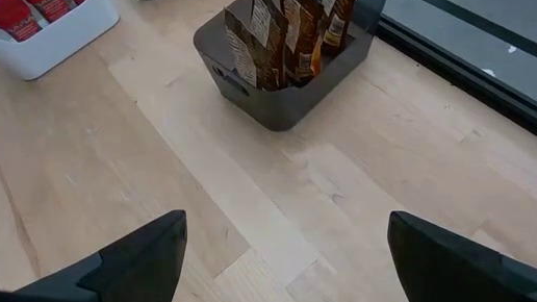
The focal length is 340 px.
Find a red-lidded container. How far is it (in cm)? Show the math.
Position in the image: (7, 10)
Edge pixels: (0, 28), (27, 5)
Size in the image = √((27 − 0)² + (28 − 5)²) = 35 px
Physical size ≈ 4.7 cm
Distance = focal length × physical size ÷ size in the image = 340 × 4.7 ÷ 35 = 45.7 cm
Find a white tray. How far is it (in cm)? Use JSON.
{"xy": [32, 55], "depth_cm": 47.1}
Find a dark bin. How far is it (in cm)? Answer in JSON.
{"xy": [278, 107], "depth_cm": 34.7}
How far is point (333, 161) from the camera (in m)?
0.367
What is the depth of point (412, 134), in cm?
36.9
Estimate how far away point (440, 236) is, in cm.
8.3
